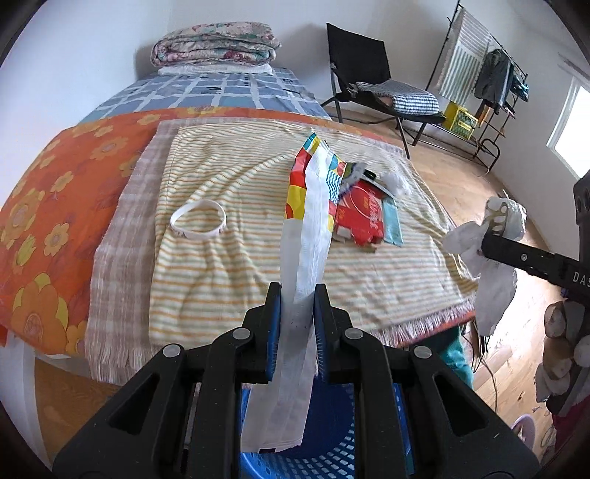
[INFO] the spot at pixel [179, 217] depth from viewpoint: 0.264 meters
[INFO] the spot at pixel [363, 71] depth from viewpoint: 1.275 meters
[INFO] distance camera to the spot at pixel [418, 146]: 1.664 meters
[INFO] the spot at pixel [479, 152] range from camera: 2.129 meters
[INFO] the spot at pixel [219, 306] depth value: 0.216 meters
